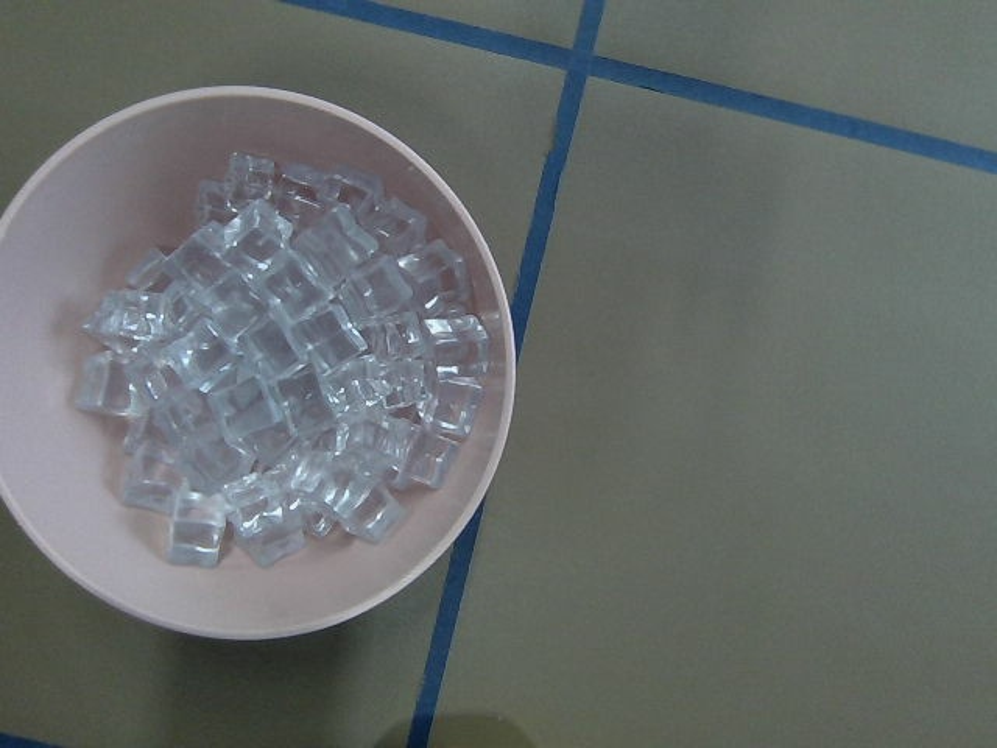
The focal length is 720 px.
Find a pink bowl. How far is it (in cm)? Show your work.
Pixel: (112, 195)
Edge pixels: (257, 88), (257, 638)
Size in the image = 638 - 88 = 550 px
Actual size ≈ 20.0 cm
Distance from the camera = focal length · actual size / size in the image = 720 · 20.0 / 550 = 26.2 cm
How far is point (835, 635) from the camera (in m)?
0.364
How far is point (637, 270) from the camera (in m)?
0.355
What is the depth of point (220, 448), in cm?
30.7
